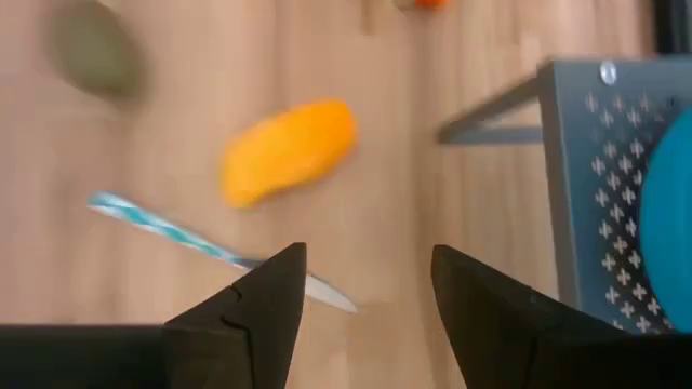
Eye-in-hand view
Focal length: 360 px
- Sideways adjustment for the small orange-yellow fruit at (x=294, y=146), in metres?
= 0.048 to the left
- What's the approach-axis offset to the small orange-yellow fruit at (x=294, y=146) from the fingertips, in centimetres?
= 16.7
